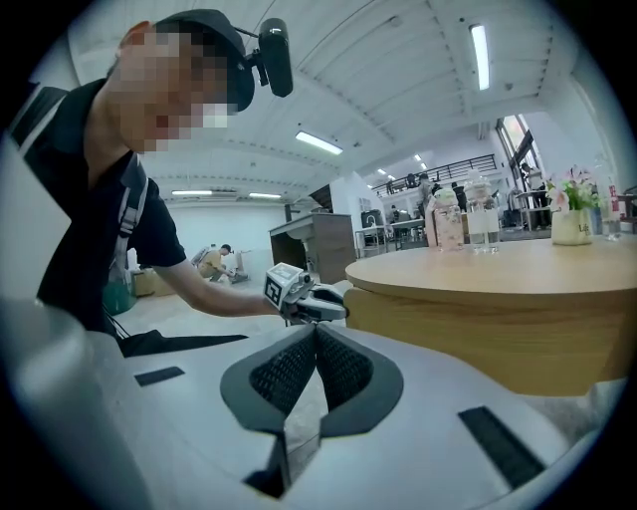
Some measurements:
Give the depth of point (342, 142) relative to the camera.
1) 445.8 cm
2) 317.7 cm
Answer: 2) 317.7 cm
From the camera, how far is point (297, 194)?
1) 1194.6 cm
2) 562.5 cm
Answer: 2) 562.5 cm
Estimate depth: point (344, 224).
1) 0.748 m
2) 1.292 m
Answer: 2) 1.292 m
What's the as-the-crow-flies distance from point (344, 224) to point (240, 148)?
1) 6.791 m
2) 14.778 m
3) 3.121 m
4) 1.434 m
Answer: 3) 3.121 m
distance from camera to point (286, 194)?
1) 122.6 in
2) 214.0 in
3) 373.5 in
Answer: 2) 214.0 in
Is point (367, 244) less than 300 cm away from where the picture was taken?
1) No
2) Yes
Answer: 1) No
